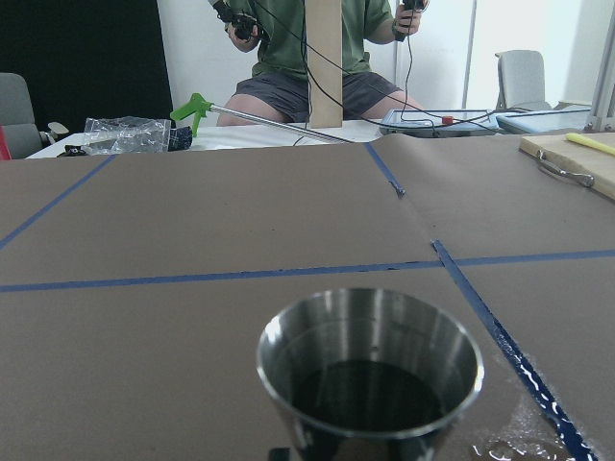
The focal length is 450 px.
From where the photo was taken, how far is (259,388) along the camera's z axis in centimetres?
24.7

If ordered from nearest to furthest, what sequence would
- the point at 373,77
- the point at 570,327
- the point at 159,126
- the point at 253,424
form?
the point at 253,424, the point at 570,327, the point at 159,126, the point at 373,77

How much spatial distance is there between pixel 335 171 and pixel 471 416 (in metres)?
0.413

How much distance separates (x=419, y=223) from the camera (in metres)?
0.433

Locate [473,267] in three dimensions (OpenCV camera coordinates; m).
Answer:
(0.131, 0.027, 0.353)

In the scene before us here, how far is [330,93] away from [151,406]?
1.148 meters

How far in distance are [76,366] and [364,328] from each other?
223mm

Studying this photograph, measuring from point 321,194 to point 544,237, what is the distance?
235 mm

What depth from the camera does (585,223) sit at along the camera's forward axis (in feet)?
1.367

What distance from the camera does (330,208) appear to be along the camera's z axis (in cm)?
47.5

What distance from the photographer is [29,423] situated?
0.759 feet

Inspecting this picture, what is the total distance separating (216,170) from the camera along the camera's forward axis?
24.30 inches

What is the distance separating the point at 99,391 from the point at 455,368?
218mm

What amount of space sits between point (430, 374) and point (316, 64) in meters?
1.229

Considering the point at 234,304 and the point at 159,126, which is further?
the point at 159,126

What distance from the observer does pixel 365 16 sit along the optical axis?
63.77 inches

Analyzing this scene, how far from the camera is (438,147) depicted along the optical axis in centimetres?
67.6

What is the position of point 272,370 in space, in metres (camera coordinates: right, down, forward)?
(-0.009, 0.033, 0.108)

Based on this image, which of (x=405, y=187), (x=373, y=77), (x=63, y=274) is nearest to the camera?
(x=63, y=274)

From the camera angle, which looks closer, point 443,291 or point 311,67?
point 443,291

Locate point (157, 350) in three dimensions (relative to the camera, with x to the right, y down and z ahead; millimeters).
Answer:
(-94, 73, 280)

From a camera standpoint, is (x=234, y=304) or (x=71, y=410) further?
(x=234, y=304)

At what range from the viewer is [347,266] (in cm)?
36.4
